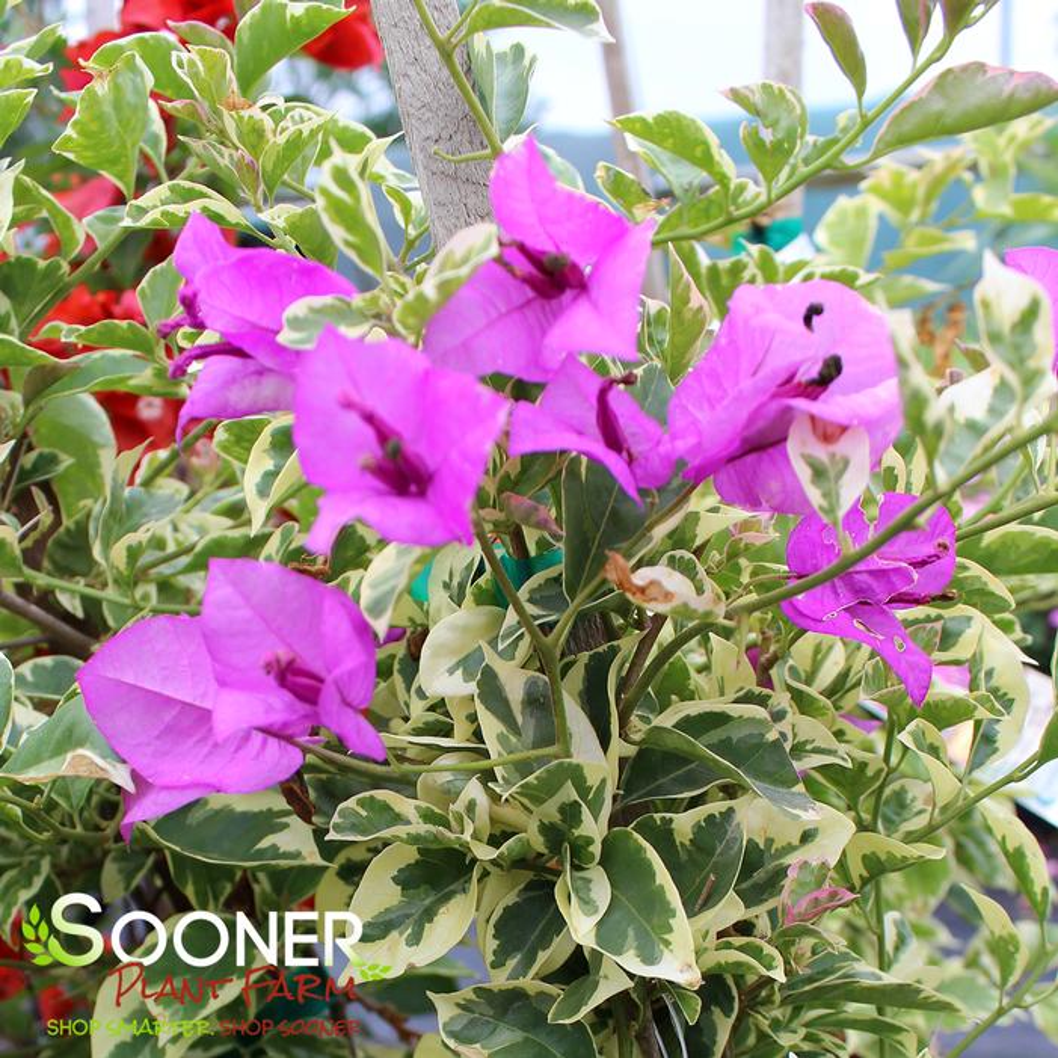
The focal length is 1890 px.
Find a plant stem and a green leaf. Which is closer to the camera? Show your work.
Plant stem: at (817, 165), depth ≈ 51.1 cm
Green leaf: at (714, 756), depth ≈ 46.3 cm
Depths: 46.3 < 51.1
Closer: green leaf
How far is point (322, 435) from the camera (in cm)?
38.3
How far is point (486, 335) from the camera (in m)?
0.410
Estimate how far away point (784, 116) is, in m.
0.518
